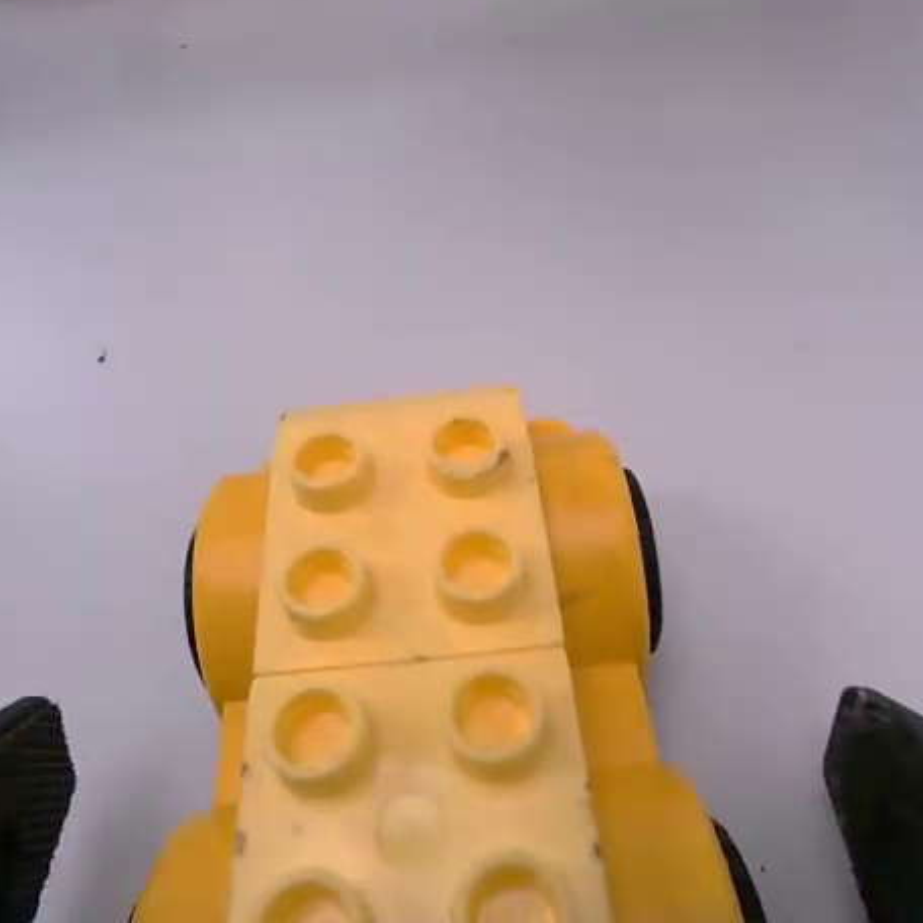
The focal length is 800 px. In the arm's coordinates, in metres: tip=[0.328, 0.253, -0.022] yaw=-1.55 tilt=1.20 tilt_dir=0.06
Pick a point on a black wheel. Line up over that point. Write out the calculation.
Black wheel: at (632, 482)
Going straight down, the gripper lands at: (445, 737)
Error right in the picture: about 0.027 m
Error up in the picture: about 0.029 m
Picture right, in the arm's axes = (cos(yaw), sin(yaw)) = (cos(-1.55), sin(-1.55)) = (0.021, -1.000)
Picture up, in the arm's axes = (-sin(yaw), cos(yaw)) = (1.000, 0.021)
Move = error right * picture right + error up * picture up = 0.027 * (0.021, -1.000) + 0.029 * (1.000, 0.021) = (0.030, -0.026) m
Target = tip + move = (0.328, 0.253) + (0.030, -0.026) = (0.358, 0.227) m
Distance to move = sqrt(0.030^2 + (-0.026)^2) = 0.040 m
Lined up before the move (within 0.02 m)? 0.040 >= 0.02, so no
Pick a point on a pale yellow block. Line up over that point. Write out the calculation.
Pale yellow block: at (367, 812)
Going straight down, the gripper lands at: (445, 737)
Error right in the picture: about -0.004 m
Error up in the picture: about -0.016 m
Picture right, in the arm's axes = (cos(yaw), sin(yaw)) = (cos(-1.55), sin(-1.55)) = (0.021, -1.000)
Picture up, in the arm's axes = (-sin(yaw), cos(yaw)) = (1.000, 0.021)
Move = error right * picture right + error up * picture up = -0.004 * (0.021, -1.000) + (-0.016) * (1.000, 0.021) = (-0.016, 0.004) m
Target = tip + move = (0.328, 0.253) + (-0.016, 0.004) = (0.312, 0.257) m
Distance to move = sqrt((-0.016)^2 + 0.004^2) = 0.016 m
Lined up before the move (within 0.02 m)? 0.016 < 0.02, so yes
